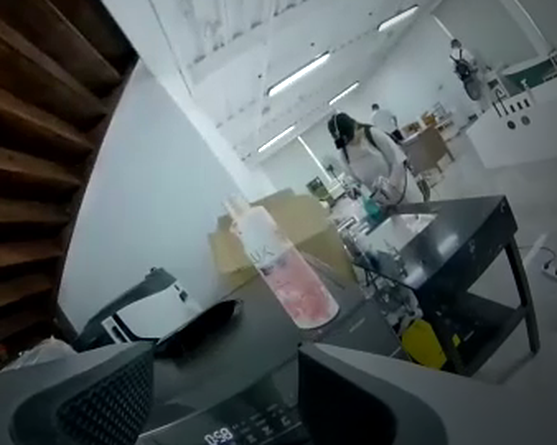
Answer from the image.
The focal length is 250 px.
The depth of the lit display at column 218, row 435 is 10.8 inches.
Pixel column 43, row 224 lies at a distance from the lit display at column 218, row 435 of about 64.7 inches.
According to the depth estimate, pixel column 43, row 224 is 44.5 inches from the camera.
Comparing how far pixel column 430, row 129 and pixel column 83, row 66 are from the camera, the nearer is pixel column 83, row 66.
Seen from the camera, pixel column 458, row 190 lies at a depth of 121.8 inches.
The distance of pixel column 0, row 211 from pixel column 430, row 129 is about 199.6 inches.
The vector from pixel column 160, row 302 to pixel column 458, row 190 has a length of 145.2 inches.
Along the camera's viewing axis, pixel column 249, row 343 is 14.0 inches out.
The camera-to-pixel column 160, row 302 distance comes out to 46.1 inches.
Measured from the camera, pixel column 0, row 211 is 30.8 inches away.
